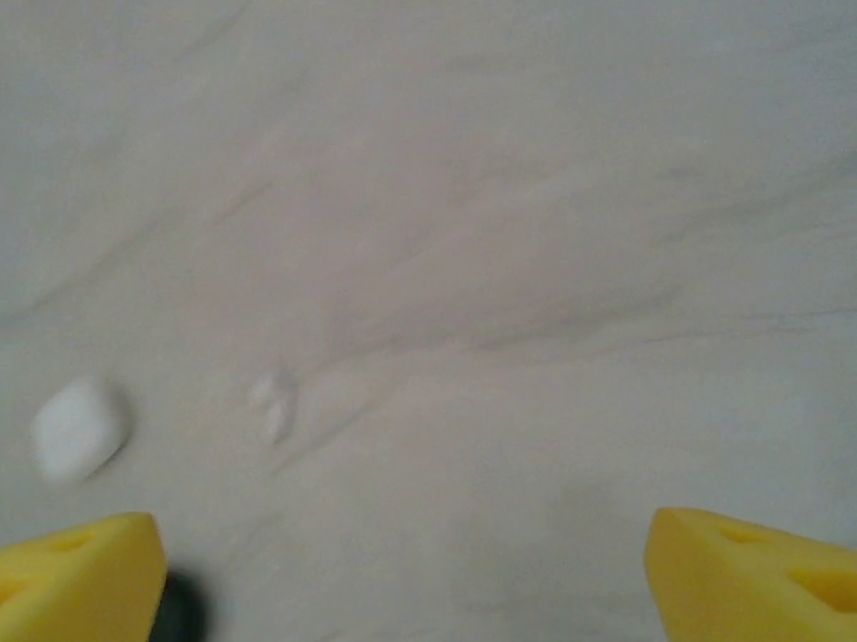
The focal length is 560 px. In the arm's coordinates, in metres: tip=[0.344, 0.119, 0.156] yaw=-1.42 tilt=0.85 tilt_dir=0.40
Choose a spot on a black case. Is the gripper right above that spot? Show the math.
Black case: at (172, 619)
Where the gripper would land: (500, 536)
Offset right in the image ≈ -0.140 m
Offset up in the image ≈ -0.033 m
Image right, in the arm's axes = (cos(yaw), sin(yaw)) = (cos(-1.42), sin(-1.42)) = (0.150, -0.989)
Image up, in the arm's axes = (-sin(yaw), cos(yaw)) = (0.989, 0.150)
Move = offset right * image right + offset up * image up = -0.140 * (0.150, -0.989) + (-0.033) * (0.989, 0.150) = (-0.054, 0.134) m
Goal = tip + move = (0.344, 0.119) + (-0.054, 0.134) = (0.290, 0.253) m
Length of the move = sqrt((-0.054)^2 + 0.134^2) = 0.144 m
Lined up (within 0.02 m)? 0.144 >= 0.02, so no
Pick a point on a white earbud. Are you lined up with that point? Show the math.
White earbud: at (273, 405)
Where the gripper would land: (500, 536)
Offset right in the image ≈ -0.104 m
Offset up in the image ≈ 0.059 m
Image right, in the arm's axes = (cos(yaw), sin(yaw)) = (cos(-1.42), sin(-1.42)) = (0.150, -0.989)
Image up, in the arm's axes = (-sin(yaw), cos(yaw)) = (0.989, 0.150)
Move = offset right * image right + offset up * image up = -0.104 * (0.150, -0.989) + 0.059 * (0.989, 0.150) = (0.043, 0.112) m
Goal = tip + move = (0.344, 0.119) + (0.043, 0.112) = (0.387, 0.231) m
Length of the move = sqrt(0.043^2 + 0.112^2) = 0.120 m
Lined up (within 0.02 m)? 0.120 >= 0.02, so no
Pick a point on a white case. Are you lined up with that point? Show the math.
White case: at (80, 428)
Where the gripper would land: (500, 536)
Offset right in the image ≈ -0.217 m
Offset up in the image ≈ 0.054 m
Image right, in the arm's axes = (cos(yaw), sin(yaw)) = (cos(-1.42), sin(-1.42)) = (0.150, -0.989)
Image up, in the arm's axes = (-sin(yaw), cos(yaw)) = (0.989, 0.150)
Move = offset right * image right + offset up * image up = -0.217 * (0.150, -0.989) + 0.054 * (0.989, 0.150) = (0.021, 0.223) m
Goal = tip + move = (0.344, 0.119) + (0.021, 0.223) = (0.365, 0.342) m
Length of the move = sqrt(0.021^2 + 0.223^2) = 0.224 m
Lined up (within 0.02 m)? 0.224 >= 0.02, so no
